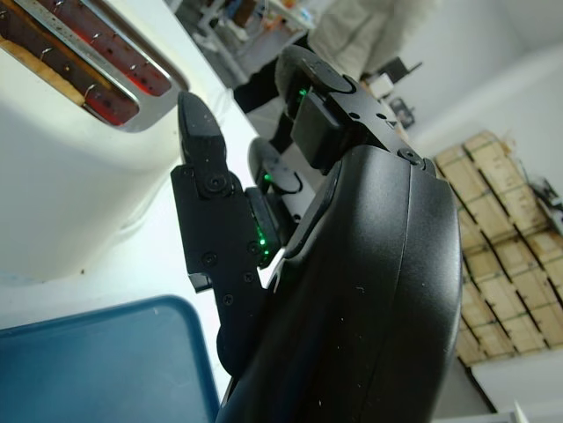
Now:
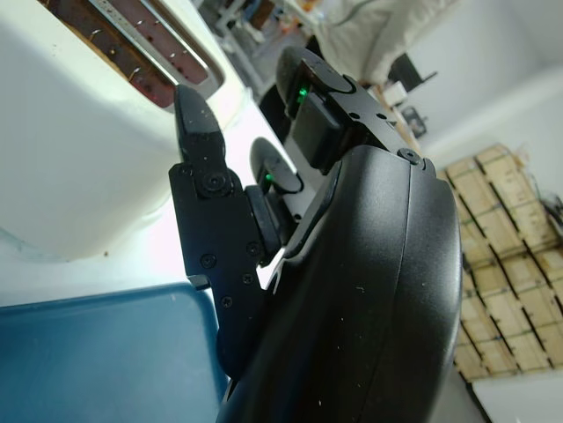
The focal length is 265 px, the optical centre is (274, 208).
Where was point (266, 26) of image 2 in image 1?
[249, 24]
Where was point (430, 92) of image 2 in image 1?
[416, 83]
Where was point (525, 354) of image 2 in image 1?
[521, 336]
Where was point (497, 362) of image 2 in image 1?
[494, 345]
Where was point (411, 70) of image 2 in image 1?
[397, 61]
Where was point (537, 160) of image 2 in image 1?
[524, 145]
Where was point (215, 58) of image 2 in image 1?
[177, 67]
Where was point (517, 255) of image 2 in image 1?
[509, 239]
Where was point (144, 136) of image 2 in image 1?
[96, 158]
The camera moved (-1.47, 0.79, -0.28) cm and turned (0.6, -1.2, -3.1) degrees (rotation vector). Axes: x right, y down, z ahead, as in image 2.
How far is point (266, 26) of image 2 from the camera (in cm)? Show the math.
Same point in image 1: (249, 24)
Lens distortion: small
With the camera's turn undone = (249, 24) rotated by (-0.6, 1.2, 3.1) degrees = (265, 27)
Parallax in x = 265 − 266 = -1 px, too small to triangulate
Estimated depth ≈ 309.9 cm
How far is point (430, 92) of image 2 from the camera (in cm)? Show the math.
Same point in image 1: (416, 83)
Lens distortion: small
With the camera's turn undone = (416, 83) rotated by (-0.6, 1.2, 3.1) degrees = (429, 93)
Parallax in x = 429 − 430 = -1 px, too small to triangulate
Estimated depth ≈ 337.5 cm
